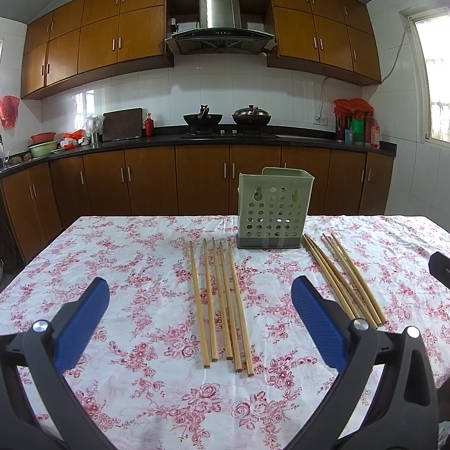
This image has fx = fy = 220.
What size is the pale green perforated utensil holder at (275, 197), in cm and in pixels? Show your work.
True size ≈ 15.1 cm
Edge pixels: (274, 248), (276, 167)
Apparent size = sqrt((276 - 274)^2 + (248 - 167)^2) = 81 px
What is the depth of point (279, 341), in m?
0.211
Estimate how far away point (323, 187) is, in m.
1.500
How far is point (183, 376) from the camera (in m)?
0.178
